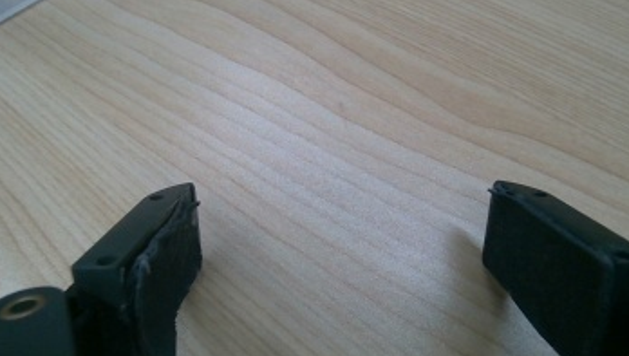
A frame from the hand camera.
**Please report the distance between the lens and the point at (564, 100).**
13.2 cm.

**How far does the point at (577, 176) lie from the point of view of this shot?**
11.8 cm.

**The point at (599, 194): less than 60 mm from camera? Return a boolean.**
False

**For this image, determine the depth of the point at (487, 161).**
12.1 cm.

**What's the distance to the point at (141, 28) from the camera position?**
14.8 cm.

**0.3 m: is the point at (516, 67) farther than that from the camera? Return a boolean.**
False

